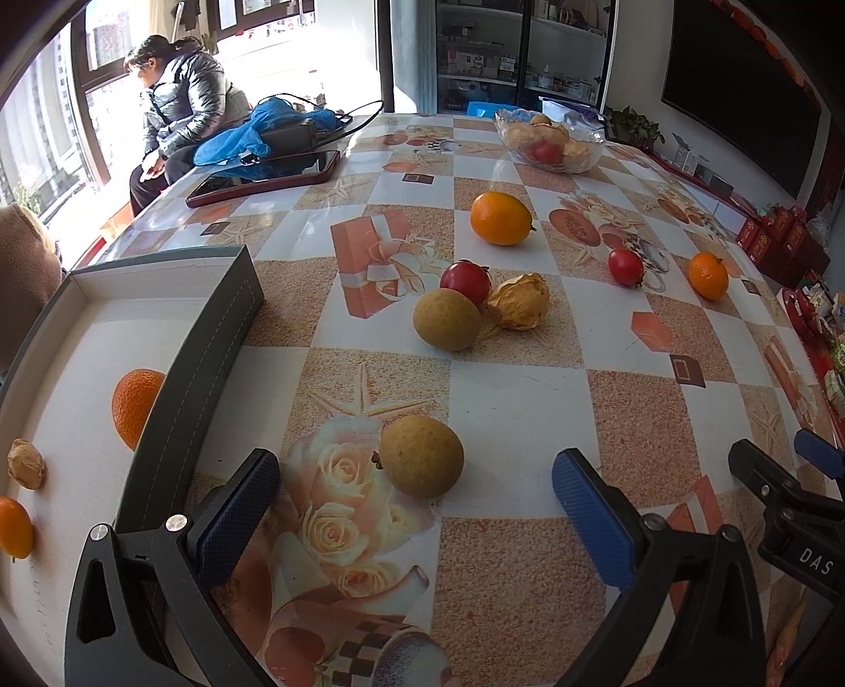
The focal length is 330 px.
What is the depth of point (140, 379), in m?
0.09
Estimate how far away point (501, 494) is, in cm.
10.5
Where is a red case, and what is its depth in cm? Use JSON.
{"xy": [264, 177], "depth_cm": 25.1}
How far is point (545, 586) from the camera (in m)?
0.08
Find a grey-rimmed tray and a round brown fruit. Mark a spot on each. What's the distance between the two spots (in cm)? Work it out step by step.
Grey-rimmed tray: pixel (201, 370), depth ~ 11.0 cm
Round brown fruit: pixel (421, 456), depth ~ 9.2 cm
Offset across the image ~ 9.1 cm
Depth offset = 11.0 - 9.2 = 1.8 cm
Total distance = sqrt(offset across the image**2 + depth offset**2) = sqrt(9.1**2 + 1.8**2) = 9.3 cm
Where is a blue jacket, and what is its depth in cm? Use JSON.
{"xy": [254, 135], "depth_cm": 27.1}
